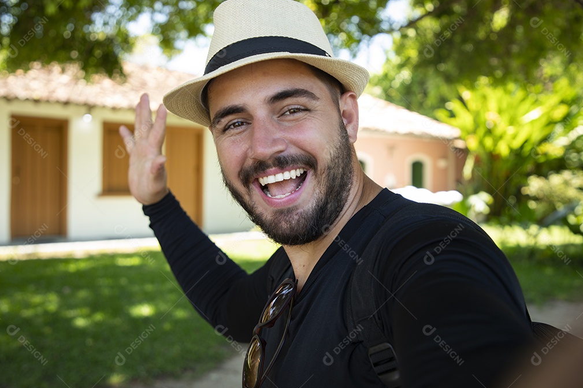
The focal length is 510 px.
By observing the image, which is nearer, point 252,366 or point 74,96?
point 252,366

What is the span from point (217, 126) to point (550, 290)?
23.0 feet

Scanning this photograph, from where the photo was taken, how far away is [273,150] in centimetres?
156

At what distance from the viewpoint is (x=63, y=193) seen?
39.1 feet

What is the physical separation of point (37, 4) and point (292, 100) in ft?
14.8

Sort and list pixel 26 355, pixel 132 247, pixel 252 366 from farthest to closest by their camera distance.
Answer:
1. pixel 132 247
2. pixel 26 355
3. pixel 252 366

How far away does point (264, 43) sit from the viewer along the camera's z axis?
1.58m

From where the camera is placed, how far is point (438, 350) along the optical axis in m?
0.86

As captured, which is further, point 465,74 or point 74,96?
point 74,96

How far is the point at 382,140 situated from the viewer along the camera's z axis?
17.3m

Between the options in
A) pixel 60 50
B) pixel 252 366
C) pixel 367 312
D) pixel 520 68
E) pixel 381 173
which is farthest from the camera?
pixel 381 173

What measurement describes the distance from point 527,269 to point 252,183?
828 centimetres

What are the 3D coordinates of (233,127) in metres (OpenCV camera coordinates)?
(-0.19, -0.22, 1.67)

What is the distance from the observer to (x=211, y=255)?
230 cm

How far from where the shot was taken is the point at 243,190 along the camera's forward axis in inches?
65.9

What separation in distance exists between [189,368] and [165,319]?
57.1 inches

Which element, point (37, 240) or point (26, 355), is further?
point (37, 240)

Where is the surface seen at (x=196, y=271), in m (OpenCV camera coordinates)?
(-0.42, 0.34, 2.28)

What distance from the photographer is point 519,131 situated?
11339 millimetres

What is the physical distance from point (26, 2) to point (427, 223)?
5.20 m

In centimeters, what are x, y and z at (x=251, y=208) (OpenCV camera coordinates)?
(-13, 5, 168)

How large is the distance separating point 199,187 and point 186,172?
0.54 metres

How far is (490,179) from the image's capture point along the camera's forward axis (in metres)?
11.9
